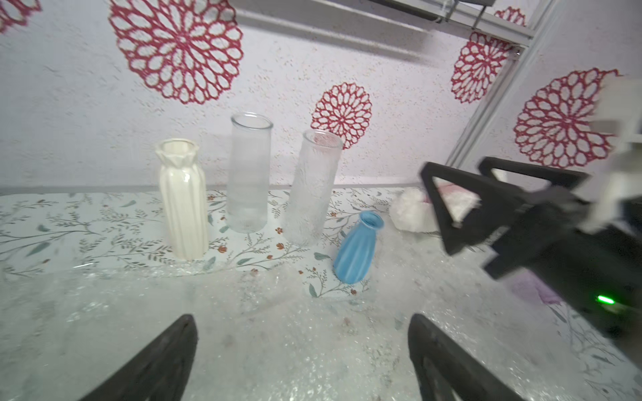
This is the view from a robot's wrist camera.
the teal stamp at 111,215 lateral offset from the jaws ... Teal stamp not found
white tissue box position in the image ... White tissue box not found
cream ribbed vase position in the image ... 184,205
gap fingertips the blue vase ... 28 cm
